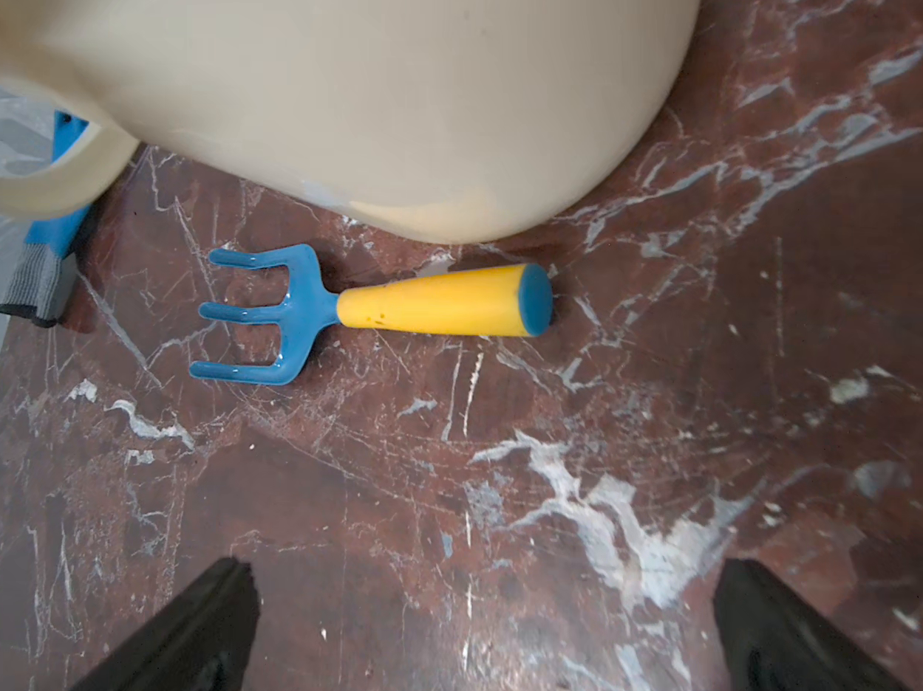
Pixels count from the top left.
**Question:** Compute the distance along the gripper's forward axis from the finger tips to the fork seen at (374,311).
(A) 20 cm
(B) 13 cm
**Answer:** (B)

**Question:** Lateral offset direction of the fork seen at (374,311) relative to the TCP: left or right?
(A) left
(B) right
**Answer:** (A)

